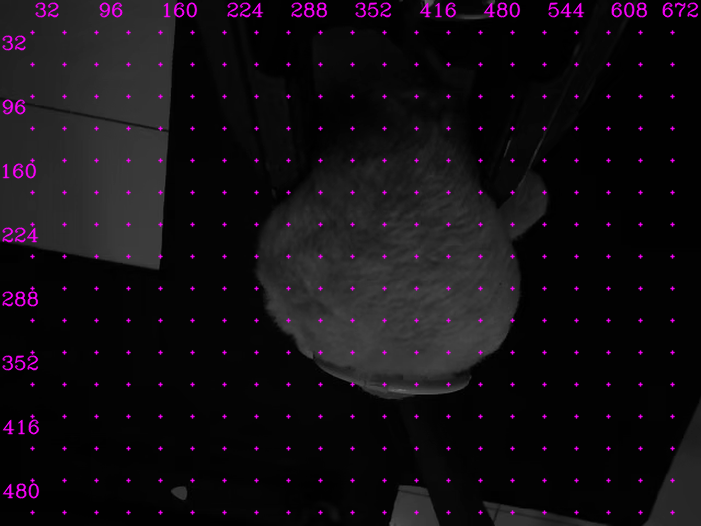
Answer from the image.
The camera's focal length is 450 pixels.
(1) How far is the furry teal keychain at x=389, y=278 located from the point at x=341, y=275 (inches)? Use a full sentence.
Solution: A straight line from the furry teal keychain at x=389, y=278 to the point at x=341, y=275 would be 0.3 inches long.
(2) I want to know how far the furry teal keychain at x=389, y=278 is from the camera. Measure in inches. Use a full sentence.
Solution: The furry teal keychain at x=389, y=278 has a depth from the camera of 3.1 inches.
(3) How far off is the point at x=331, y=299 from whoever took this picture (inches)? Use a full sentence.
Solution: The distance between the camera and the point at x=331, y=299 comes out to 3.3 inches.
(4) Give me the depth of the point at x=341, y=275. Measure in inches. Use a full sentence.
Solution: Measured from the camera, the point at x=341, y=275 is 3.2 inches away.
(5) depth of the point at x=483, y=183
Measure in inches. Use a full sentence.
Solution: The camera is separated from the point at x=483, y=183 by 3.2 inches.
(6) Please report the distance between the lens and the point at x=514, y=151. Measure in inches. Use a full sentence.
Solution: The camera sees the point at x=514, y=151 at a depth of 2.9 inches.
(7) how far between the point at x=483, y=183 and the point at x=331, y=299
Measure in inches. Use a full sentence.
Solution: The segment joining the point at x=483, y=183 and the point at x=331, y=299 has a length of 1.4 inches.
